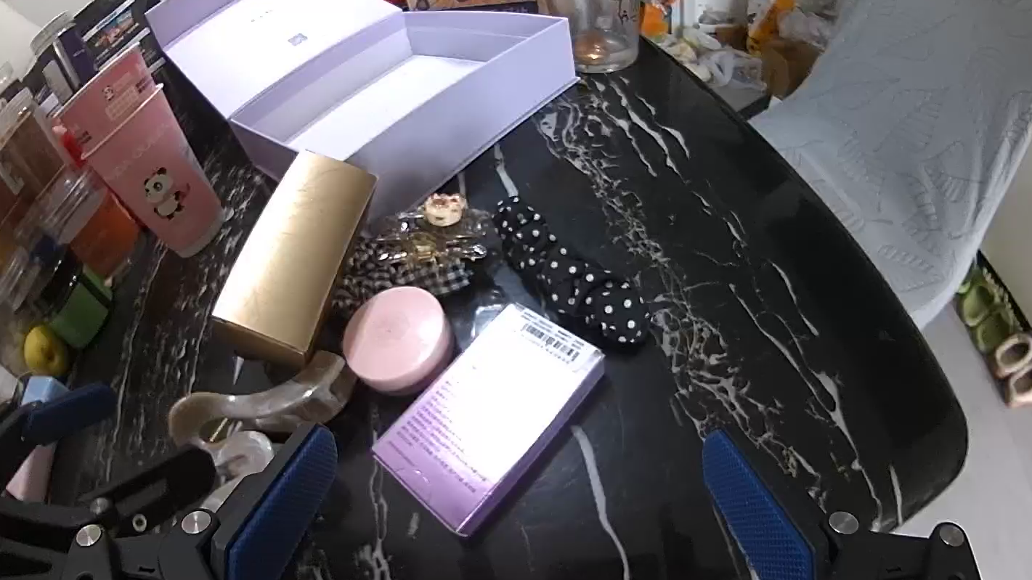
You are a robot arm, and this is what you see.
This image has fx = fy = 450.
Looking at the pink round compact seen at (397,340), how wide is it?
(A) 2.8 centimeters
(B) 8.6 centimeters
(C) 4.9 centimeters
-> (C) 4.9 centimeters
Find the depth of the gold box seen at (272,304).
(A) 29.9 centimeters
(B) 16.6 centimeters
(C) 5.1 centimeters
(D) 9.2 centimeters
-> (B) 16.6 centimeters
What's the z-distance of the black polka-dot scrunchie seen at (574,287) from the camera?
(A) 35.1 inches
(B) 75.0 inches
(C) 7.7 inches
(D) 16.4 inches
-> (C) 7.7 inches
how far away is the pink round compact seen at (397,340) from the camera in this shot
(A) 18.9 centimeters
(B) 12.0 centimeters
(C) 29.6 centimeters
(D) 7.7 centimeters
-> (A) 18.9 centimeters
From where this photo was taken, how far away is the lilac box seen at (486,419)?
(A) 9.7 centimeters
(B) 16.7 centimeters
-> (B) 16.7 centimeters
